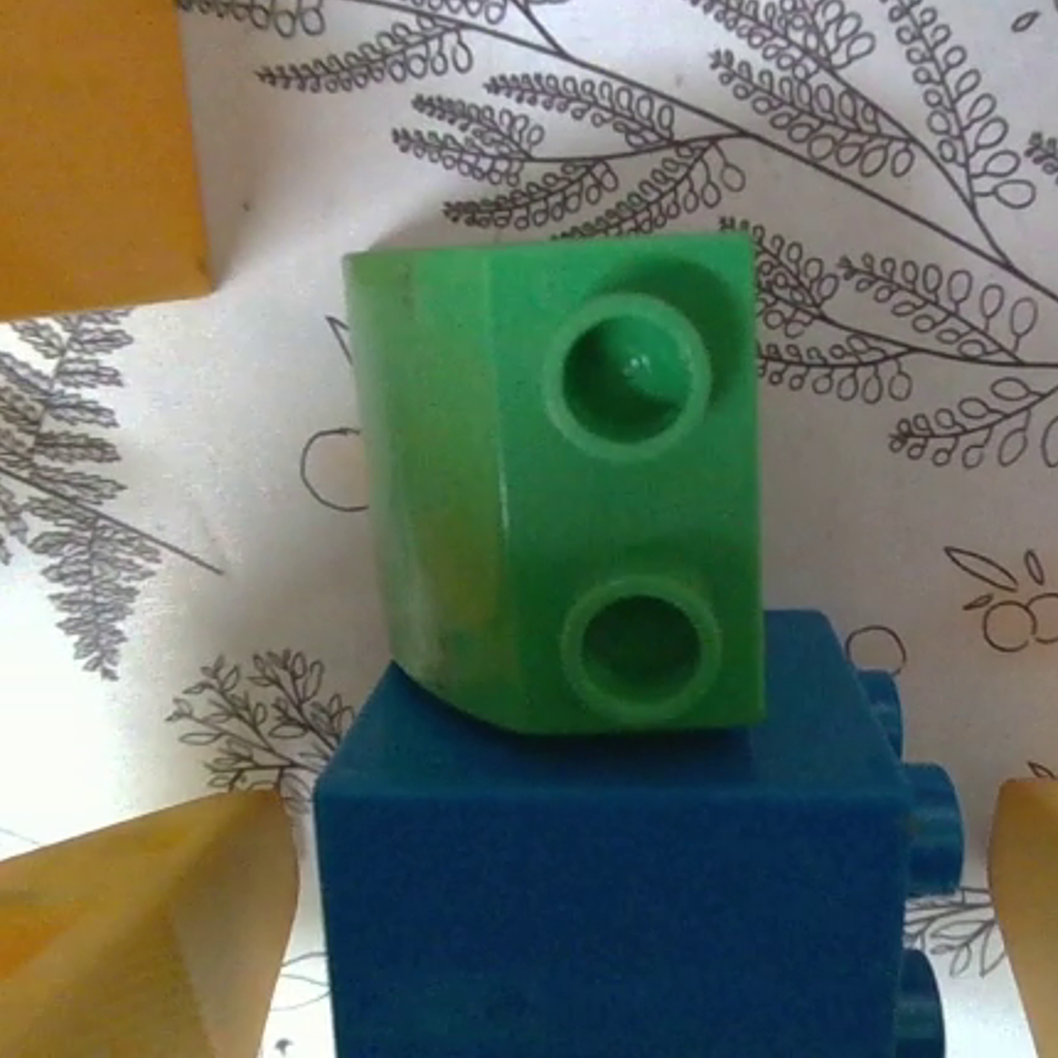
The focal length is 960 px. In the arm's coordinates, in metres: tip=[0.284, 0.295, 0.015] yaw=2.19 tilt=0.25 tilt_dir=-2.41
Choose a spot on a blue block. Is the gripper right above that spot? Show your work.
Blue block: at (660, 896)
Going straight down, the gripper lands at: (644, 832)
Gap right in the picture ≈ 0.002 m
Gap up in the picture ≈ 0.013 m (measured parallel to the ground, though from here the point appears below the landing spot)
Picture right, in the arm's axes = (cos(yaw), sin(yaw)) = (cos(2.19), sin(2.19)) = (-0.580, 0.814)
Picture up, in the arm's axes = (-sin(yaw), cos(yaw)) = (-0.814, -0.580)
Move = gap right · picture right + gap up · picture up = 0.002 · (-0.580, 0.814) + 0.013 · (-0.814, -0.580) = (-0.012, -0.006) m
Goal = tip + move = (0.284, 0.295) + (-0.012, -0.006) = (0.272, 0.289) m
Distance to move = √((-0.012)² + (-0.006)²) = 0.013 m
Lined up (within 0.02 m)? 0.013 < 0.02, so yes
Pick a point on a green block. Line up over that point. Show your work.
Green block: at (557, 392)
Going straight down, the gripper lands at: (644, 832)
Gap right in the picture ≈ -0.004 m
Gap up in the picture ≈ 0.047 m
Picture right, in the arm's axes = (cos(yaw), sin(yaw)) = (cos(2.19), sin(2.19)) = (-0.580, 0.814)
Picture up, in the arm's axes = (-sin(yaw), cos(yaw)) = (-0.814, -0.580)
Move = gap right · picture right + gap up · picture up = -0.004 · (-0.580, 0.814) + 0.047 · (-0.814, -0.580) = (-0.036, -0.031) m
Goal = tip + move = (0.284, 0.295) + (-0.036, -0.031) = (0.248, 0.264) m
Distance to move = √((-0.036)² + (-0.031)²) = 0.048 m
Lined up before moving (within 0.02 m)? 0.048 ≥ 0.02, so no
